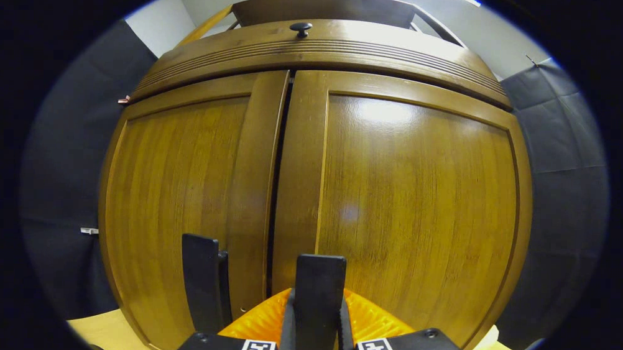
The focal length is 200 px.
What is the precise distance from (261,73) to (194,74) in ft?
0.32

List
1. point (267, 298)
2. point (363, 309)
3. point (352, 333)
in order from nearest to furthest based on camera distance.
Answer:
point (352, 333) < point (363, 309) < point (267, 298)

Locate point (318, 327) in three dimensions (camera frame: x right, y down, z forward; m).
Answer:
(0.004, 0.104, 0.086)

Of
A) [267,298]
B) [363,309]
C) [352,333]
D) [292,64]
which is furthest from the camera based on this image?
[292,64]

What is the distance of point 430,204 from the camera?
0.441 ft

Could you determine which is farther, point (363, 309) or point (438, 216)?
point (438, 216)

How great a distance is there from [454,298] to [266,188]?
205mm

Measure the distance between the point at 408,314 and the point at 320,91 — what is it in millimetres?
235

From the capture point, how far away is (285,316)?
8.4 cm

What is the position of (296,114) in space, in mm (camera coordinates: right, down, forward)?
(-13, -58, 160)

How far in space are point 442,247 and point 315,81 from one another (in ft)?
0.64

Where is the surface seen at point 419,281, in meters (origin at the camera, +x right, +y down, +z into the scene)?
(0.089, 0.095, 0.121)

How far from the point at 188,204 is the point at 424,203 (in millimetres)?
200

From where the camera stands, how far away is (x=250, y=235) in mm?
144

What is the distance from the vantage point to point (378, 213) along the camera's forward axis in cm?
13.7

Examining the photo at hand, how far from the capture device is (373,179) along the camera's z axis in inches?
5.64

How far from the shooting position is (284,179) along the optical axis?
0.485 feet

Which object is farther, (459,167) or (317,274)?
(459,167)

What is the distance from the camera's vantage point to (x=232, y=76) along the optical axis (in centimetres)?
18.0

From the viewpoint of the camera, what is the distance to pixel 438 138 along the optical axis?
14.6cm

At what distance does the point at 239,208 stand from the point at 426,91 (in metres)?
0.21

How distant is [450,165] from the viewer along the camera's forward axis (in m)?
0.14

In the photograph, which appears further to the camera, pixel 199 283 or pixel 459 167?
pixel 459 167
